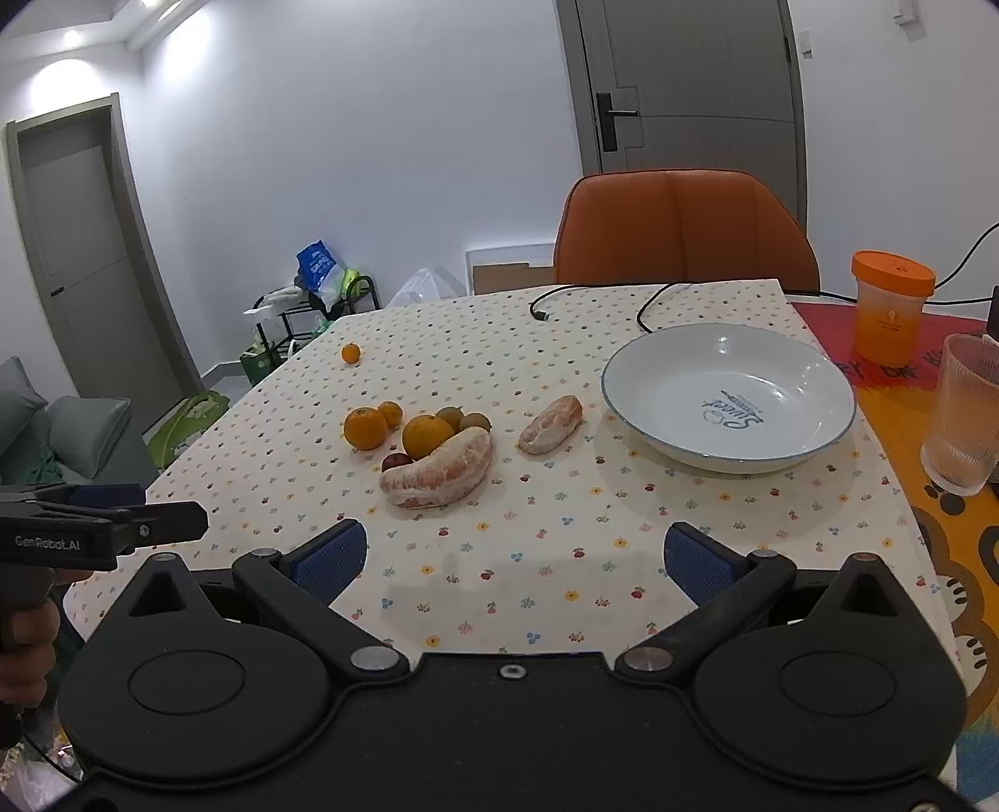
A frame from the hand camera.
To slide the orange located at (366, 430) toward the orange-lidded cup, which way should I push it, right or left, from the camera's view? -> right
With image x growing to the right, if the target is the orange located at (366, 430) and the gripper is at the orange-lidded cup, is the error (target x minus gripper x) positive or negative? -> negative
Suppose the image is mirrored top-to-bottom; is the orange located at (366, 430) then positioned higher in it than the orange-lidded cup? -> yes
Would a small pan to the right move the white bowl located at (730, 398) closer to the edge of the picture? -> no
